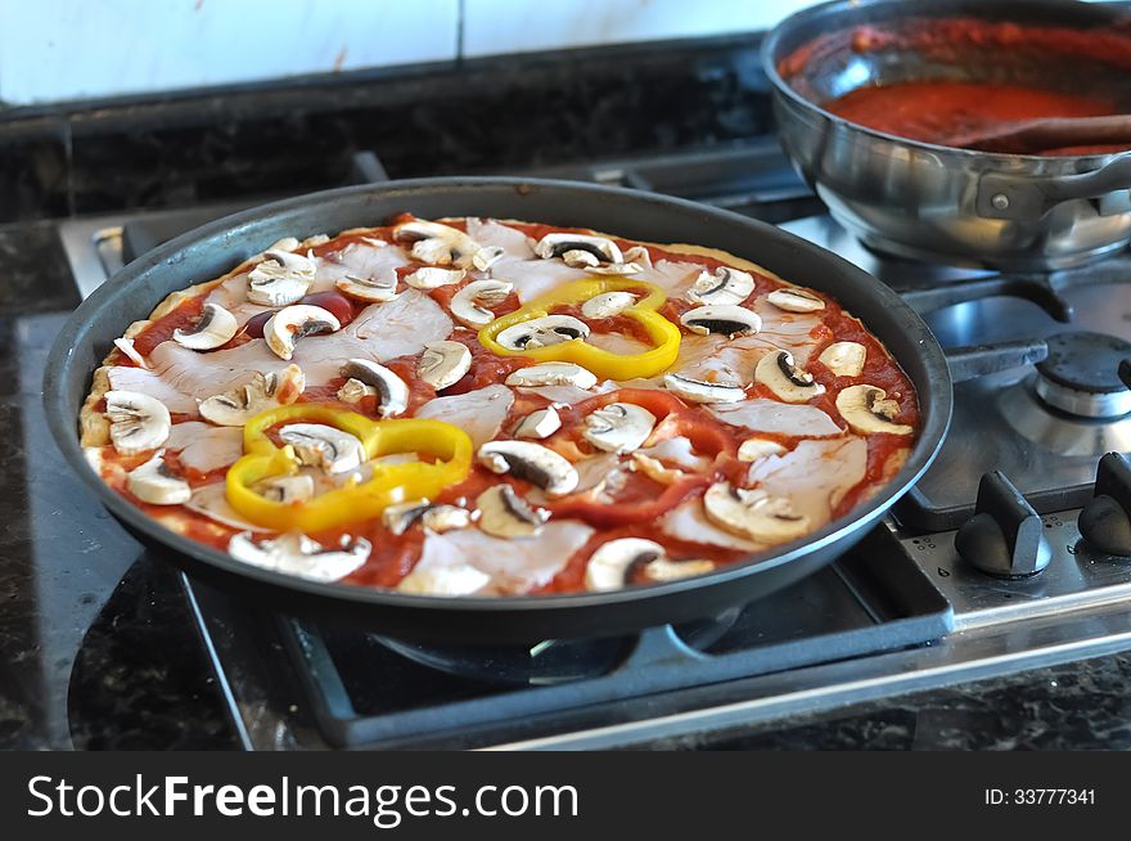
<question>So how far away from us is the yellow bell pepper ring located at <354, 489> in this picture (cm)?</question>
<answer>~74.5 centimetres</answer>
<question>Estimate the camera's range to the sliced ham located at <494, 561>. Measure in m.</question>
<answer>~0.729 metres</answer>
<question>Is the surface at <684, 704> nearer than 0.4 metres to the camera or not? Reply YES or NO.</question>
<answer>NO</answer>
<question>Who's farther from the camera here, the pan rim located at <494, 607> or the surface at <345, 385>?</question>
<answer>the surface at <345, 385></answer>
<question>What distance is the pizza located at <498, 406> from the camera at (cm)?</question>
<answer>~80.4 centimetres</answer>
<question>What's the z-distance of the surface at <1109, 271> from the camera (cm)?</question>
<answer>~96.2 centimetres</answer>
